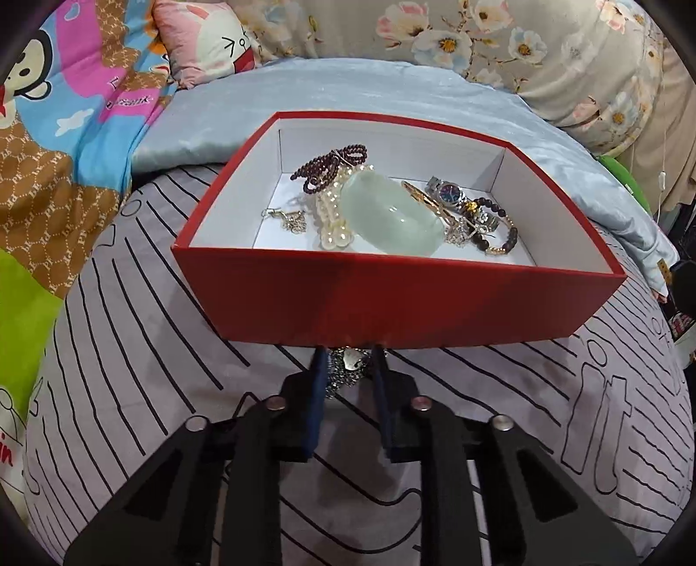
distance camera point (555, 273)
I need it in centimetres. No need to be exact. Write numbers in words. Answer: nine centimetres
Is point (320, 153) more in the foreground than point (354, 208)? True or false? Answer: false
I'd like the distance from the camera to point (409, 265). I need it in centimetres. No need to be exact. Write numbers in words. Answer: eight centimetres
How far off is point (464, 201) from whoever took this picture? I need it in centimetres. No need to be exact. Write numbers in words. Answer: twenty-one centimetres
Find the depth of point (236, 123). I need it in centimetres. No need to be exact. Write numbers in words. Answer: twenty-four centimetres
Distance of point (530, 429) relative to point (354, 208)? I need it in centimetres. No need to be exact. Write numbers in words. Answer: sixteen centimetres
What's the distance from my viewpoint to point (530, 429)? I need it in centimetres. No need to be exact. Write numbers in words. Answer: ten centimetres
